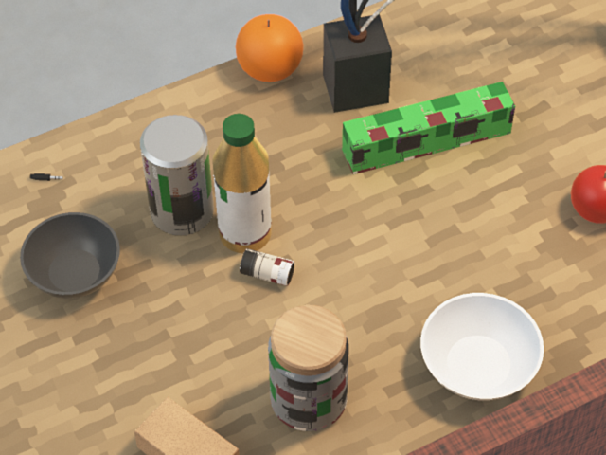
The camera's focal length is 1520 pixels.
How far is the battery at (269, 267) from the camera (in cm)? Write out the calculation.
Physical span ≈ 5.2 cm
Edges: (242, 260), (292, 274)
Span in the image = √((292 - 242)² + (274 - 260)²) = 52 px
Distance from the camera = focal length × physical span / span in the image = 1520 × 5.2 / 52 = 152.0 cm
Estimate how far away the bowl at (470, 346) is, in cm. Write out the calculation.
Physical span ≈ 11.5 cm
Edges: (421, 346), (543, 346)
Span in the image = 543 - 421 = 122 px
Distance from the camera = focal length × physical span / span in the image = 1520 × 11.5 / 122 = 143.3 cm
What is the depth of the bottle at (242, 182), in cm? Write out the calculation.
Physical span ≈ 5.2 cm
Edges: (215, 184), (268, 181)
Span in the image = √((268 - 215)² + (184 - 181)²) = 53 px
Distance from the camera = focal length × physical span / span in the image = 1520 × 5.2 / 53 = 149.1 cm
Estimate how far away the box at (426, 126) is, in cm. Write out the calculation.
Physical span ≈ 18.6 cm
Edges: (343, 149), (514, 104)
Span in the image = √((514 - 343)² + (149 - 104)²) = 177 px
Distance from the camera = focal length × physical span / span in the image = 1520 × 18.6 / 177 = 159.7 cm
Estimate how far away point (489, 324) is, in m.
1.479
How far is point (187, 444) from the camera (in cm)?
138.2
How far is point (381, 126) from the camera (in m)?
1.578
